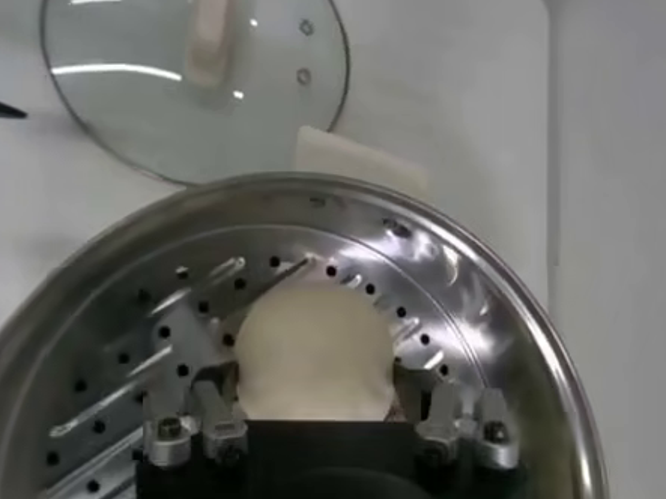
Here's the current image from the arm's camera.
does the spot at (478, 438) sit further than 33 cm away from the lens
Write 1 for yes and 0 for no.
0
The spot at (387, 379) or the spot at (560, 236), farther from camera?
The spot at (560, 236)
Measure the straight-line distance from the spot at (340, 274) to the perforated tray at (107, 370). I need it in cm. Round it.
~13 cm
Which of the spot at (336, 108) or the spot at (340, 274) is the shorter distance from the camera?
The spot at (340, 274)
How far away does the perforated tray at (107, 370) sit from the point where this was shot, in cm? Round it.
~24 cm
